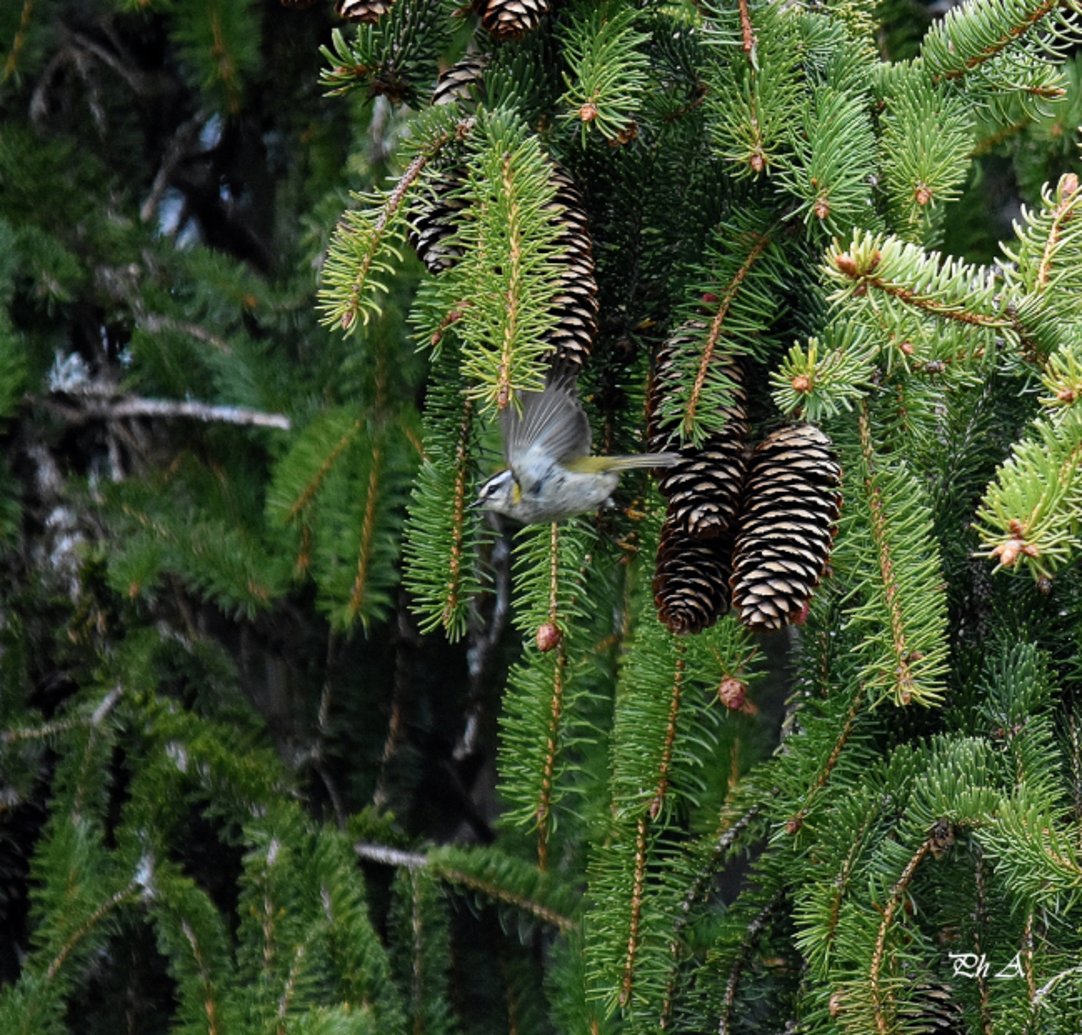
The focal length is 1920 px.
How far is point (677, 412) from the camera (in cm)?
81.4
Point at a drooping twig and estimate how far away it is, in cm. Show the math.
Pixel: (886, 560)
Opposite edges: (862, 404), (906, 704)
Span in the image = √((906 - 862)² + (704 - 404)²) = 303 px
True span ≈ 12.8 cm
Distance from the camera = focal length · true span / span in the image = 1920 · 12.8 / 303 = 81.1 cm
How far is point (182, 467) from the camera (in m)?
1.233
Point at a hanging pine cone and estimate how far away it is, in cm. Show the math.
Pixel: (707, 460)
Opposite edges: (686, 324), (711, 537)
Span in the image = √((711 - 686)² + (537 - 324)²) = 214 px
True span ≈ 9.2 cm
Distance from the camera = focal length · true span / span in the image = 1920 · 9.2 / 214 = 82.5 cm
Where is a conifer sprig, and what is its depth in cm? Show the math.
Pixel: (544, 674)
Opposite edges: (541, 864), (557, 527)
Span in the image = √((557 - 541)² + (864 - 527)²) = 337 px
True span ≈ 16.6 cm
Distance from the camera = focal length · true span / span in the image = 1920 · 16.6 / 337 = 94.6 cm
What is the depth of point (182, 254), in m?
1.266
